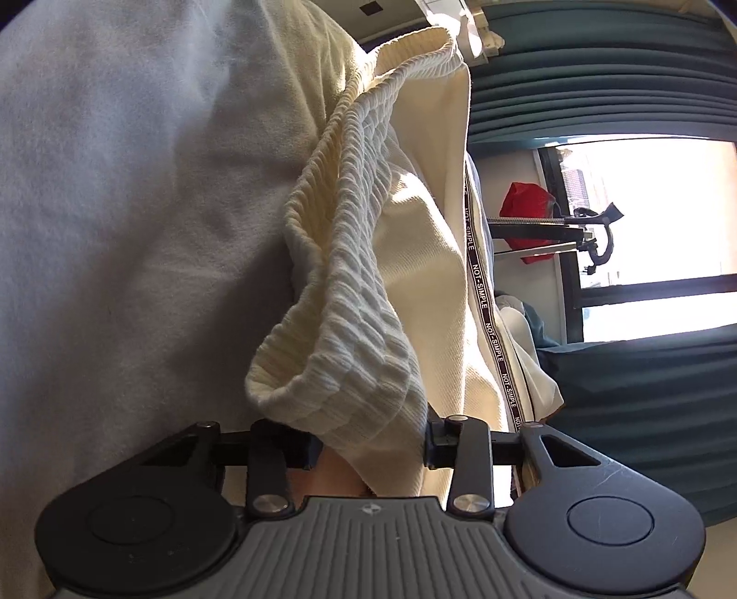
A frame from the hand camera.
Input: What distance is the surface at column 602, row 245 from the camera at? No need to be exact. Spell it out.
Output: One hundred thirteen centimetres
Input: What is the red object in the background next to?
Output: A bright window
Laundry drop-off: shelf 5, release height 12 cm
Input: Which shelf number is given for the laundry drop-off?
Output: The laundry drop-off is on shelf 5.
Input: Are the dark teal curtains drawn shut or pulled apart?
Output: The curtains are pulled apart, letting daylight in.
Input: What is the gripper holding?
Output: Cream fabric with a ribbed edge
